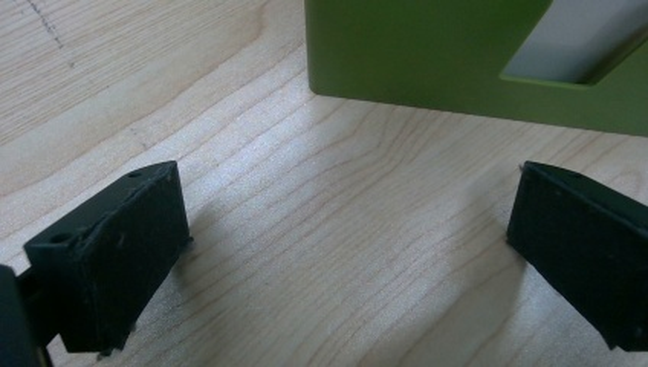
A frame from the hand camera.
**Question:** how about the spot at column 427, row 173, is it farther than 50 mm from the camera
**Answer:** yes

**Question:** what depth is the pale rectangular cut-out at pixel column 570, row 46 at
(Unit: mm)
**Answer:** 87 mm

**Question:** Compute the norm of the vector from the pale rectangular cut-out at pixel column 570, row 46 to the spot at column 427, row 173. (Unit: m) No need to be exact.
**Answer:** 0.05 m

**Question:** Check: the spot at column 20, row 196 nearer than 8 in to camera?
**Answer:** yes

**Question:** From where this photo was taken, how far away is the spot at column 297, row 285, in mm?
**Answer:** 89 mm

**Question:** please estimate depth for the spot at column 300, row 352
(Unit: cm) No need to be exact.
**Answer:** 8 cm

